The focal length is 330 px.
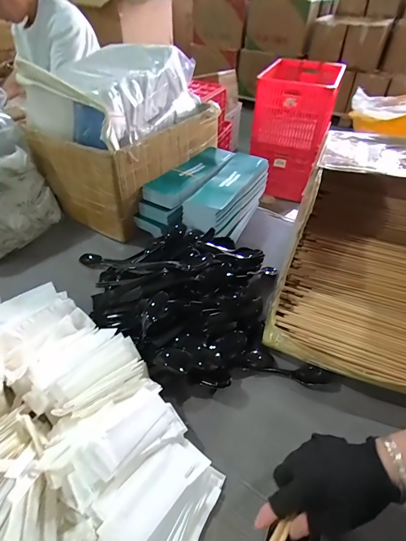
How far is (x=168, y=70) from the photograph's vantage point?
29.27 inches

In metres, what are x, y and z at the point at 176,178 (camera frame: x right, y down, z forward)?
(-0.062, -0.214, 0.766)

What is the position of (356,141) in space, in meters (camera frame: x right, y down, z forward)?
(0.319, -0.268, 0.685)

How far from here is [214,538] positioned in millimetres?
369

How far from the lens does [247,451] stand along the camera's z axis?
0.44m

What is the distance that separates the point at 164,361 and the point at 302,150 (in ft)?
5.90

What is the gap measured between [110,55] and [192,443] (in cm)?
81.4

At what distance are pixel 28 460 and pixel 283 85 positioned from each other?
6.068 ft

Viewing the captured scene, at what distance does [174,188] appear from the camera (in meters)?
0.73

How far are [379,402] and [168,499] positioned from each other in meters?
0.32

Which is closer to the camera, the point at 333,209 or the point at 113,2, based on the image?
the point at 333,209

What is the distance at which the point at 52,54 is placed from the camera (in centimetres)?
109.1

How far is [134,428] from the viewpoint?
392 mm

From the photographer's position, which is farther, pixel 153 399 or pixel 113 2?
pixel 113 2

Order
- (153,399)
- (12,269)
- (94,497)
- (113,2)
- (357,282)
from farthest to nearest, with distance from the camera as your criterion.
(113,2), (12,269), (357,282), (153,399), (94,497)

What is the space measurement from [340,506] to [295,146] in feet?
6.24

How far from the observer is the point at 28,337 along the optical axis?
18.78 inches

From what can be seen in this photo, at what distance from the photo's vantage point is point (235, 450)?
0.44m

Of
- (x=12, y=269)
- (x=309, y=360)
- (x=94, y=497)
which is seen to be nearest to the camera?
(x=94, y=497)

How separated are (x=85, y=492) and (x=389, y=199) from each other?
777 mm

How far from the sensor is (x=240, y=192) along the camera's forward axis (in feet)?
2.45

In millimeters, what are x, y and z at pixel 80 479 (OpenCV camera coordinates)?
(-133, 227, 357)

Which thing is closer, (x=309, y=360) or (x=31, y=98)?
(x=309, y=360)
